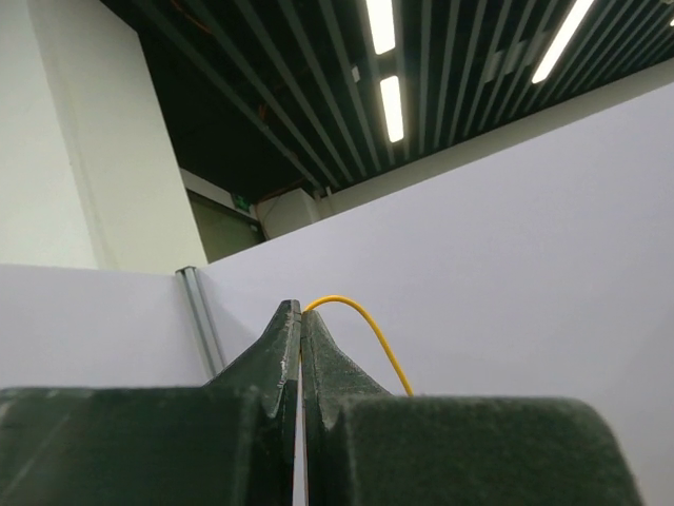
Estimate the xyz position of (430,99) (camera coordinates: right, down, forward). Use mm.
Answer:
(691, -1147, 3467)

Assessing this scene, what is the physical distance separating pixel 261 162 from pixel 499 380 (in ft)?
10.150

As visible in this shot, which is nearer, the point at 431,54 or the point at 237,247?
the point at 431,54

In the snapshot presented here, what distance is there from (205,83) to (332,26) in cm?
72.1

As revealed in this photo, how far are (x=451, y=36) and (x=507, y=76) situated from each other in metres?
0.988

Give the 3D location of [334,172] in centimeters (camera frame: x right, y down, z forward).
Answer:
(-3.1, -74.0, 420.7)

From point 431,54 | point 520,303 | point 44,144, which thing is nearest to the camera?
point 520,303

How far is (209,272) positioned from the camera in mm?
807

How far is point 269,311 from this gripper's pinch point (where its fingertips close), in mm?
651

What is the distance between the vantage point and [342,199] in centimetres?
447.4

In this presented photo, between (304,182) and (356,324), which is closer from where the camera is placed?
(356,324)

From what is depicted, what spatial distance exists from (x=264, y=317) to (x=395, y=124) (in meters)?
2.977

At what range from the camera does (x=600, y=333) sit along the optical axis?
27.62 inches

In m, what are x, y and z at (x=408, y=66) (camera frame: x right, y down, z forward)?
(0.446, -1.180, 2.929)

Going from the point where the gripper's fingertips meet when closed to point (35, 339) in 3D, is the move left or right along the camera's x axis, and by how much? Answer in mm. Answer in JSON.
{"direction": "left", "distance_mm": 307}

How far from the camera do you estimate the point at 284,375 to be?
0.086m

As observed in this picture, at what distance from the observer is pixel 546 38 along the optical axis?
3.137 meters

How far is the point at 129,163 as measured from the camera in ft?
4.183

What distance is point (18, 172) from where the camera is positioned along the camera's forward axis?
104.9cm

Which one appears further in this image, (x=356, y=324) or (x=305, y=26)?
(x=305, y=26)

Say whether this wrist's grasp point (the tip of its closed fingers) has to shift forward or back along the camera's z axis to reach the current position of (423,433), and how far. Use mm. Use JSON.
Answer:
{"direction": "back", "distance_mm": 115}

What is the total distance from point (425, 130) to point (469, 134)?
0.580m

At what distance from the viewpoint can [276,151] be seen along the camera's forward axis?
3467 millimetres

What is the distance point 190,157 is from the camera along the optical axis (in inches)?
119.50

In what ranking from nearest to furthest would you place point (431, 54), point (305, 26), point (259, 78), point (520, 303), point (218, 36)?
point (520, 303) → point (218, 36) → point (305, 26) → point (259, 78) → point (431, 54)

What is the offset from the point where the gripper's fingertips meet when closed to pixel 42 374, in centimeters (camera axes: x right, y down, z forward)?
(-29.6, 10.7, 30.1)

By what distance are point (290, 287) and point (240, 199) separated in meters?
3.331
